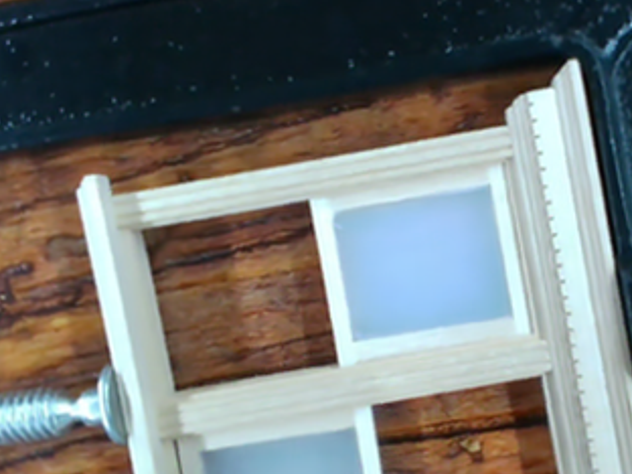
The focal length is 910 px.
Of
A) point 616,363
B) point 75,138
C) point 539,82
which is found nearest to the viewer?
point 616,363

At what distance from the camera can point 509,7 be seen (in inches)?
10.28

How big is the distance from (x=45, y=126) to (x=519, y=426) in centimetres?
17.0

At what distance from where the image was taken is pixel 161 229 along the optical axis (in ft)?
0.967

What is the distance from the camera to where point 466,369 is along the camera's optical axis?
0.264 metres

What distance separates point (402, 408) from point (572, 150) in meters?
0.094

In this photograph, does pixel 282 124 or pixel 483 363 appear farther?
pixel 282 124

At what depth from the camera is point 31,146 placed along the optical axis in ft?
0.990

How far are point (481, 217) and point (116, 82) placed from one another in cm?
11.6

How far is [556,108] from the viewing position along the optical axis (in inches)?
10.02

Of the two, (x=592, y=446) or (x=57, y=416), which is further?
(x=57, y=416)

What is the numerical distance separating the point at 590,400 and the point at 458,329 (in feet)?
0.143

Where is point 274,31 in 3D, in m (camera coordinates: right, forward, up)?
(-0.012, 0.275, 0.060)

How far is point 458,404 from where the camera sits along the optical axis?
278mm

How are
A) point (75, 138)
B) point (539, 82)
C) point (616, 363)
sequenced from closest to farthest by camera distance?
point (616, 363), point (539, 82), point (75, 138)

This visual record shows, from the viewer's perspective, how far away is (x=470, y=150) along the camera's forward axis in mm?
266

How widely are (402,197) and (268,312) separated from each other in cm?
5.7

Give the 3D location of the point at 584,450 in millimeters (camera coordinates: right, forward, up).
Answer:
(78, 257, -62)

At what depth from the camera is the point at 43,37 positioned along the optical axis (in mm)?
288

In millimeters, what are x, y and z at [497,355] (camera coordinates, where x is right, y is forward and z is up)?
(53, 262, -35)

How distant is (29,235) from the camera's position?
303 mm

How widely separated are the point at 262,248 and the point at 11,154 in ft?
0.278

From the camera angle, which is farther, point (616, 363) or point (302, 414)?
point (302, 414)
